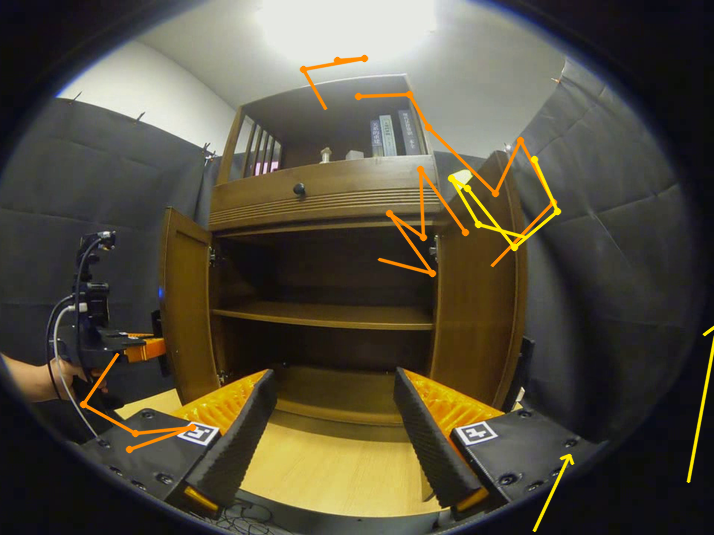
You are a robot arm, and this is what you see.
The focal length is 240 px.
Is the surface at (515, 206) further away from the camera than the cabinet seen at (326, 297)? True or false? false
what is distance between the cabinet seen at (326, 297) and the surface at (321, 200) It's about 20.5 in.
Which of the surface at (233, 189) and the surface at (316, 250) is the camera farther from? That would be the surface at (316, 250).
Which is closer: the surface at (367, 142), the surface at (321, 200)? The surface at (321, 200) is in front.
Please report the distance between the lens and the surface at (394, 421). Looks like 19.1 in.
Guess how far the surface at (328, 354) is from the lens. Somewhere near 35.7 in.
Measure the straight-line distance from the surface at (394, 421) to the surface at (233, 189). Looks like 31.1 in.
